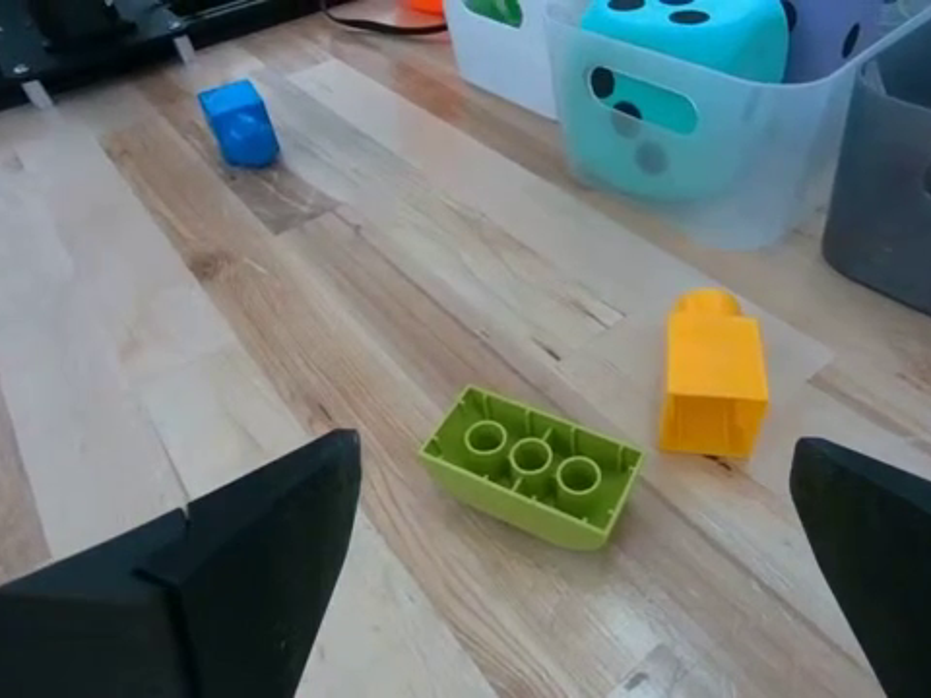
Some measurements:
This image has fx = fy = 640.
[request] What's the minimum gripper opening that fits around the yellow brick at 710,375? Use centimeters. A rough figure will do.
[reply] It's about 3 centimeters across.
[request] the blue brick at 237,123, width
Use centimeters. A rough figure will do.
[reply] 3 centimeters, roughly.
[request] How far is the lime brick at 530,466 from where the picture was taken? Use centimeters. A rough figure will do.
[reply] 20 centimeters.
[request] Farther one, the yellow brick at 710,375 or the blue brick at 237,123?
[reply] The blue brick is further away.
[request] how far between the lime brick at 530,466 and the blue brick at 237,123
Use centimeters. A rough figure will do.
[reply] It comes to 28 centimeters.
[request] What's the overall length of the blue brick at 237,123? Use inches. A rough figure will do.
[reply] About 2 inches, I think.
